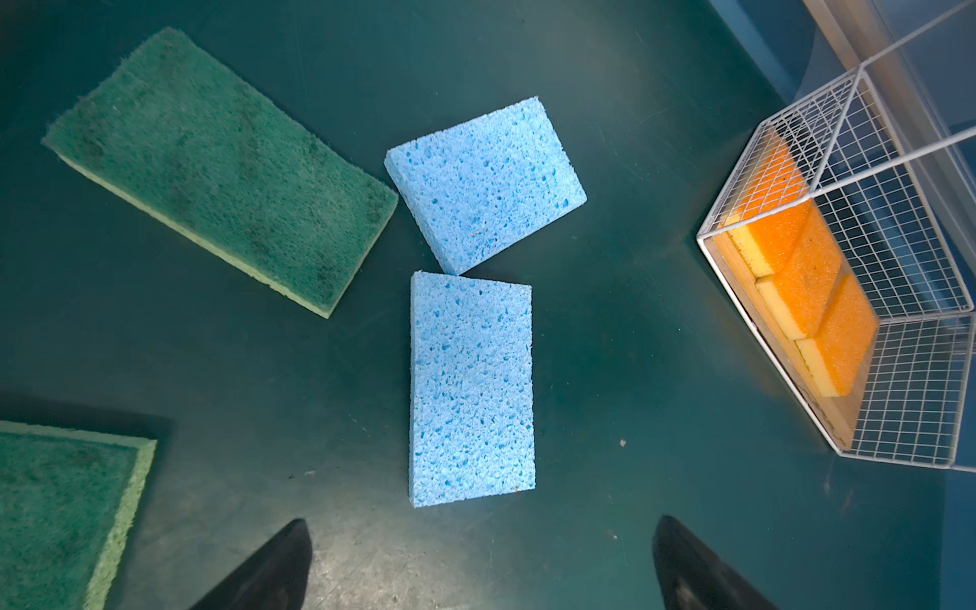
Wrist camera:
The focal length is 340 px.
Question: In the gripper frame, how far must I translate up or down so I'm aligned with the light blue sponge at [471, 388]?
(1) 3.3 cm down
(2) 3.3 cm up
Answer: 1

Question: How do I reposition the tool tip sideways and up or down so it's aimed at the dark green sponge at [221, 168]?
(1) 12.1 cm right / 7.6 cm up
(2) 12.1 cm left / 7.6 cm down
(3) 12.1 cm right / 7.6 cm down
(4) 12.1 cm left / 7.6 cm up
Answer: 4

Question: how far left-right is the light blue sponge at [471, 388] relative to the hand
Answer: 0.6 cm left.

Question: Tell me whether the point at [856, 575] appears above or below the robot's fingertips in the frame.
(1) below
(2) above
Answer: 1

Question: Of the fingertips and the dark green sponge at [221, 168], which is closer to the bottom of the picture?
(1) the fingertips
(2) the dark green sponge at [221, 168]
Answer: 1

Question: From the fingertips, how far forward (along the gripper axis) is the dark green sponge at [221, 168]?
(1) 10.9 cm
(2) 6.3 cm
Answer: 1

